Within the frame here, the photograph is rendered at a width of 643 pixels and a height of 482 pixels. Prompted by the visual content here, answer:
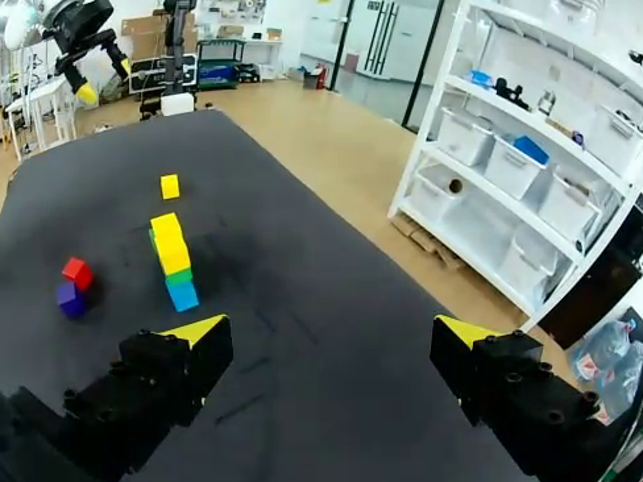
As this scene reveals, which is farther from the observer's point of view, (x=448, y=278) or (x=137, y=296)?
(x=448, y=278)

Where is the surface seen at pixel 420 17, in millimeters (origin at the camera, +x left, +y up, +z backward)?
(-1142, 2653, -2365)

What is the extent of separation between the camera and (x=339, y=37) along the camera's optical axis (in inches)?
130.74

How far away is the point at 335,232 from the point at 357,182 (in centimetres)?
167.0

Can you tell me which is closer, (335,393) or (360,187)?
(335,393)

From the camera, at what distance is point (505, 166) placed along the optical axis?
1.071 meters

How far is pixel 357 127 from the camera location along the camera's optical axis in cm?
290.4

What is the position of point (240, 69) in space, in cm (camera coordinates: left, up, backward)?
(120.6, 242.1, -331.3)

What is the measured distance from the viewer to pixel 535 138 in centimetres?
116.8

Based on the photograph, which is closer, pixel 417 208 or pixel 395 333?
pixel 395 333

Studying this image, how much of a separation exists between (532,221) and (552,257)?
0.320 m

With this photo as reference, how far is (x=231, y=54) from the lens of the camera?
312.2cm

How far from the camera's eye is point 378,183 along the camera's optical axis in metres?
2.089

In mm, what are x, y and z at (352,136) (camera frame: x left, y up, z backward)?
(-307, 1067, -2690)

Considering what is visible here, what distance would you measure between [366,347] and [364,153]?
2.338m

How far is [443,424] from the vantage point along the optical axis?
242 millimetres

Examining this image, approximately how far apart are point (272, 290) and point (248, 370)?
0.113 meters

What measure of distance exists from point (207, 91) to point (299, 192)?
3504 millimetres

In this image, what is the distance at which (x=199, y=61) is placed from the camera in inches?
110.02

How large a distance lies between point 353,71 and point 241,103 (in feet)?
5.701

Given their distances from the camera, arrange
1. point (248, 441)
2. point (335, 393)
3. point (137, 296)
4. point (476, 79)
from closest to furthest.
point (248, 441) → point (335, 393) → point (137, 296) → point (476, 79)

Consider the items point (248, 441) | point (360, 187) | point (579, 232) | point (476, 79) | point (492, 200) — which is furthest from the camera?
point (360, 187)

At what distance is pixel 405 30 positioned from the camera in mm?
2621
